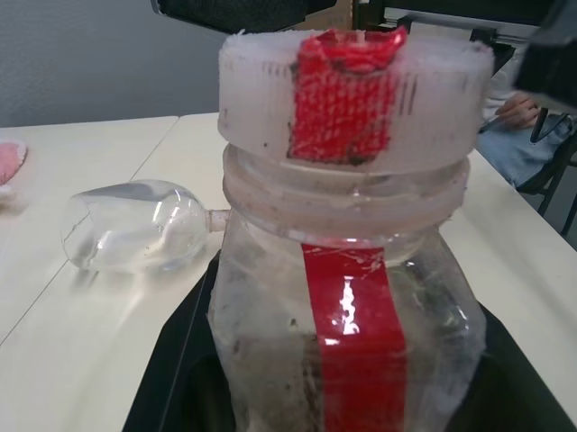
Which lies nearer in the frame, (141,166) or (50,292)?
(50,292)

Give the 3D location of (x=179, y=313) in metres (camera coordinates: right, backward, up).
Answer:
(-0.021, -0.068, -0.019)

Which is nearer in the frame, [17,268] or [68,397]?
[68,397]

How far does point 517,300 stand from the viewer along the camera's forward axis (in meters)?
0.233

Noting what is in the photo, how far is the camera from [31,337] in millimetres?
237

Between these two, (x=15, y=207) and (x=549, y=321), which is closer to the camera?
(x=549, y=321)

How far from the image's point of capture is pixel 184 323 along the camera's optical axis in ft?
0.214

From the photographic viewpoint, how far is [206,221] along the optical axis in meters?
0.279

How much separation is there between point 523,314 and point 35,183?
51.5 cm

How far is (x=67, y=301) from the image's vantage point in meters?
0.263

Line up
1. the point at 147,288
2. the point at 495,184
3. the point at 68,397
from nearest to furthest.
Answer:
the point at 68,397, the point at 147,288, the point at 495,184

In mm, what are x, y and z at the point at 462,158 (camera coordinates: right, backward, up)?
(31, -63, 10)

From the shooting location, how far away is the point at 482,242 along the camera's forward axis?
0.282 meters

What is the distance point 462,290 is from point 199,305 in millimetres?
50

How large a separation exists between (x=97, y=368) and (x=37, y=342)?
0.183 feet

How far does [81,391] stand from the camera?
0.662 ft

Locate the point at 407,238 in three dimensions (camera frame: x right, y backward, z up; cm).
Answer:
(2.0, -6.2, -0.4)

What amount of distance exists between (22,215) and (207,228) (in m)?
0.235

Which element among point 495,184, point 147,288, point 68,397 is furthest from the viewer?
point 495,184

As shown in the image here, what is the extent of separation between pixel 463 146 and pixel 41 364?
265 mm

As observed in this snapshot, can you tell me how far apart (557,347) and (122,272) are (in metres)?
0.298

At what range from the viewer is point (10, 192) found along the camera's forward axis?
41.2 centimetres

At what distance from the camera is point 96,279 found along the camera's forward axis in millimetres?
279
